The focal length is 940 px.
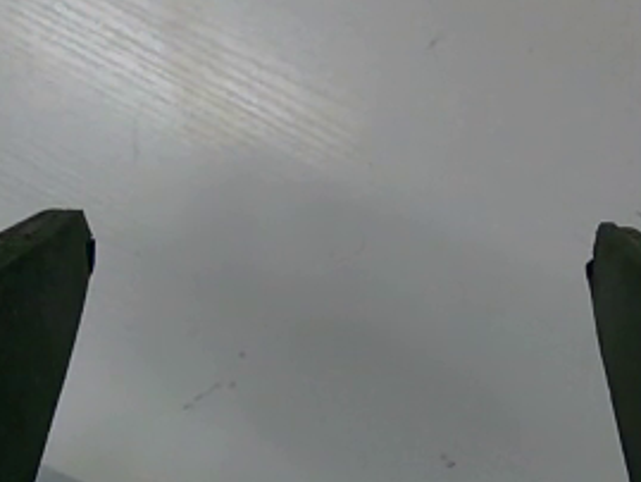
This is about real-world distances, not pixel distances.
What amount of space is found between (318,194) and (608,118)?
6.13 inches

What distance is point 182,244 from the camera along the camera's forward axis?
0.466m

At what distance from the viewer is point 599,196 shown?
47.8cm

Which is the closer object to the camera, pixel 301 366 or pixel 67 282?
pixel 67 282

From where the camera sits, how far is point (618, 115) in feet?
1.557

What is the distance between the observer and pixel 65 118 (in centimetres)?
45.7

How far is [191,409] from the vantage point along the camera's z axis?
0.474 meters

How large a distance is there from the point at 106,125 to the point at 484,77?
19.0cm

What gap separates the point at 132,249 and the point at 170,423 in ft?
0.285

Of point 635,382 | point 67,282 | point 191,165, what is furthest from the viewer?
point 191,165

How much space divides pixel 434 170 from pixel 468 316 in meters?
0.076

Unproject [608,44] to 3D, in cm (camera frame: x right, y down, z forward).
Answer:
(15.0, -10.2, 47.1)

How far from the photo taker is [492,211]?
475 millimetres

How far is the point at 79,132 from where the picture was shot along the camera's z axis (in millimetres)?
458

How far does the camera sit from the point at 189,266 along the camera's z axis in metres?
0.467

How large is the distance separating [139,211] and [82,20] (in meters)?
0.097

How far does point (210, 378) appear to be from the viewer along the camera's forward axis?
0.473 m

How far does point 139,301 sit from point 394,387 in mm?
133

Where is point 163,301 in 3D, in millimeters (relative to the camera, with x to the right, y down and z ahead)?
(-76, 29, 468)

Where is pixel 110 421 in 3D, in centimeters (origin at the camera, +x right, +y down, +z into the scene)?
(-10.1, 8.6, 47.2)

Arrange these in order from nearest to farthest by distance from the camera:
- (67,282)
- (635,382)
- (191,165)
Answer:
(635,382), (67,282), (191,165)

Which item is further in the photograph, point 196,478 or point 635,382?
point 196,478

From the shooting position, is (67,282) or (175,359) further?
(175,359)
